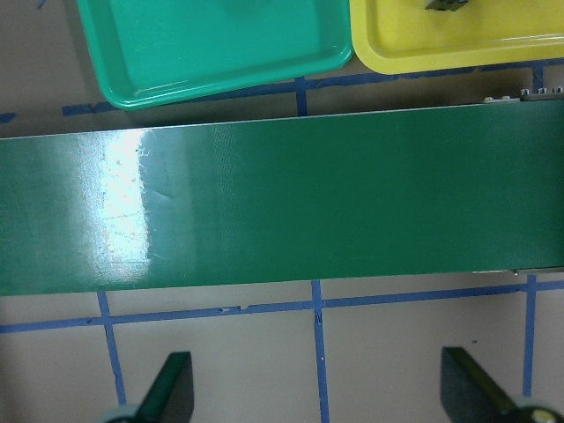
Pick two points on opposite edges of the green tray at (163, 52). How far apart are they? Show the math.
Physical size ≈ 24.6 cm
Edge pixels: (91, 55), (350, 55)
Size in pixels = 350 - 91 = 259 px
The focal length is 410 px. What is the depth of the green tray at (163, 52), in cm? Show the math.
Distance = focal length * physical size / size in pixels = 410 * 24.6 / 259 = 38.9 cm
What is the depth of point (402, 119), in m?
0.35
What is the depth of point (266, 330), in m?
0.47
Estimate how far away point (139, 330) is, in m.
0.48
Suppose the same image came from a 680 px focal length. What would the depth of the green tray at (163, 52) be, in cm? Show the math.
Distance = focal length * physical size / size in pixels = 680 * 24.6 / 259 = 64.6 cm
